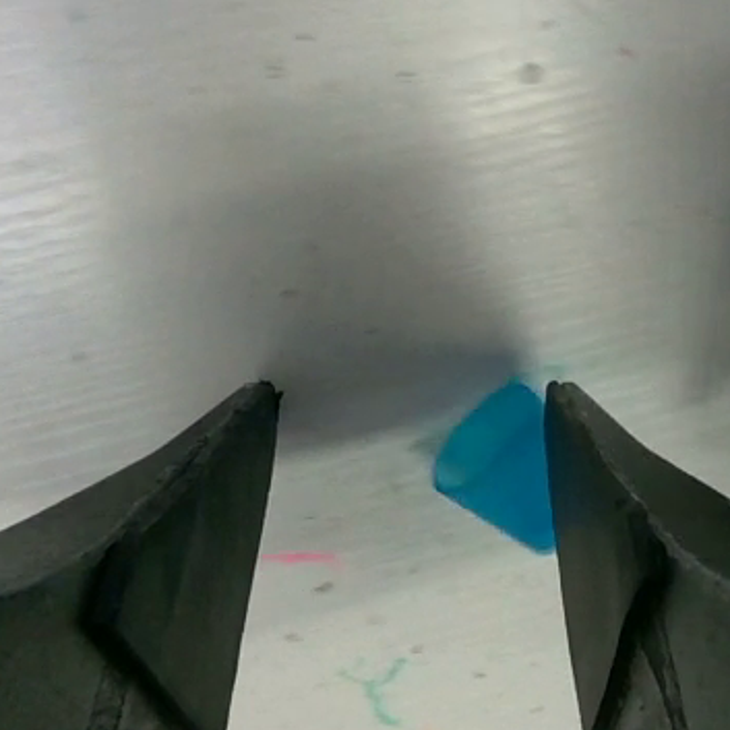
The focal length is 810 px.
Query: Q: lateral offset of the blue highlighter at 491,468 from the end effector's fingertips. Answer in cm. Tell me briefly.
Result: Just about 1.3 cm right.
